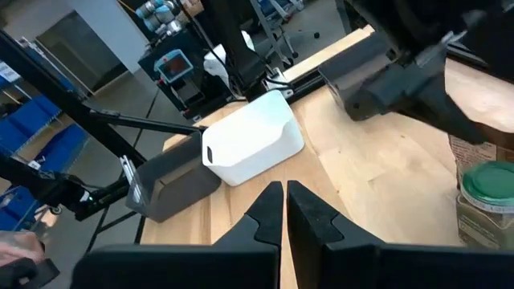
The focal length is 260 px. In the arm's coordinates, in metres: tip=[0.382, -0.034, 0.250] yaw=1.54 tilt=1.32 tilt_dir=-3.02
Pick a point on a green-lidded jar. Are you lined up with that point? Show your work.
Green-lidded jar: pixel (486, 196)
Going straight down, the gripper lands: below the image
Gap right in the image ≈ 0.108 m
Gap up in the image ≈ 0.061 m
Image right, in the arm's axes = (cos(yaw), sin(yaw)) = (cos(1.54), sin(1.54)) = (0.031, 1.000)
Image up, in the arm's axes = (-sin(yaw), cos(yaw)) = (-1.000, 0.031)
Move = gap right × image right + gap up × image up = 0.108 × (0.031, 1.000) + 0.061 × (-1.000, 0.031) = (-0.058, 0.110) m
New position = tip + move = (0.382, -0.034) + (-0.058, 0.110) = (0.324, 0.076) m
Distance to move = √((-0.058)² + 0.110²) = 0.124 m
Lined up (within 0.02 m)? 0.124 ≥ 0.02, so no
